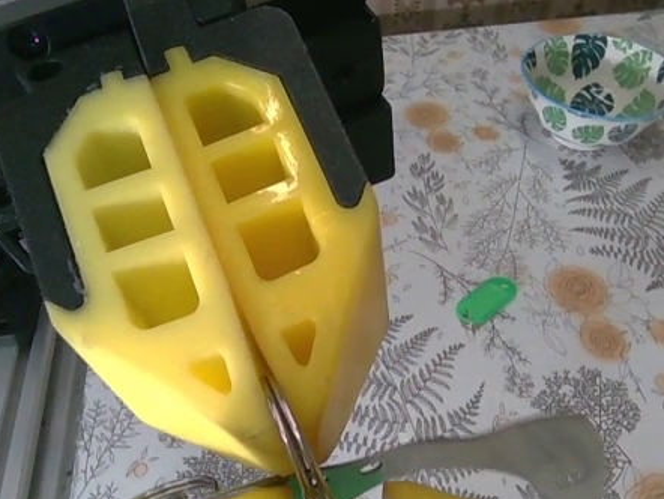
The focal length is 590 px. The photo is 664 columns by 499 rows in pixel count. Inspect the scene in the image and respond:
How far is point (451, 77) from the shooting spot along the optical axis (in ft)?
1.868

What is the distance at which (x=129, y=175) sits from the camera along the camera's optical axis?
0.326 ft

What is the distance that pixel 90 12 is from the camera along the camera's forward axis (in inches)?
4.04

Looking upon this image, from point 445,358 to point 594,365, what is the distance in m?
0.089

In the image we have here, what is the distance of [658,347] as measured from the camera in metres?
0.356

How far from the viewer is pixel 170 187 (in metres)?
0.089

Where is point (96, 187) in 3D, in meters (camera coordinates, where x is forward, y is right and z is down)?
(0.090, -0.036, -0.009)

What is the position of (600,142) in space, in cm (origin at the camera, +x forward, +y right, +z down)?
(45.8, 20.8, -8.3)

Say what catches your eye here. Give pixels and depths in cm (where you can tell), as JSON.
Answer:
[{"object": "green-headed key", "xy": [488, 301], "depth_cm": 38.1}, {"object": "keyring", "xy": [286, 438]}]

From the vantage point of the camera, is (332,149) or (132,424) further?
(132,424)

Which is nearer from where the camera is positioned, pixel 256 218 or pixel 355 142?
pixel 256 218

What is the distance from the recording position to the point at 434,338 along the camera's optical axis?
0.366 m

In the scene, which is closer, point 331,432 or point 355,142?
point 331,432

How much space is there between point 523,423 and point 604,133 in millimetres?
240

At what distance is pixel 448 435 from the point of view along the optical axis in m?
0.322

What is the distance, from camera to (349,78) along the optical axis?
14.1 centimetres

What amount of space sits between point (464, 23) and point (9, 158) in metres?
0.708

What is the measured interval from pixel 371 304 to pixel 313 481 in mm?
28
